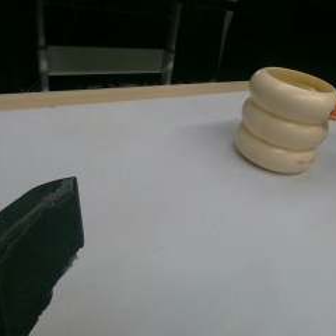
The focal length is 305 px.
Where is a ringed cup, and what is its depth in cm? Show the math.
Location: (287, 120)
Edge pixels: (243, 109), (326, 133)
Apparent size = √((326 − 243)² + (133 − 109)²) = 86 px
Actual size ≈ 9.5 cm
Distance from the camera = focal length × actual size ÷ apparent size = 305 × 9.5 ÷ 86 = 33.7 cm
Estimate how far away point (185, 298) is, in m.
0.20
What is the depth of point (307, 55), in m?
1.41
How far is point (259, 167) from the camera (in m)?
0.36
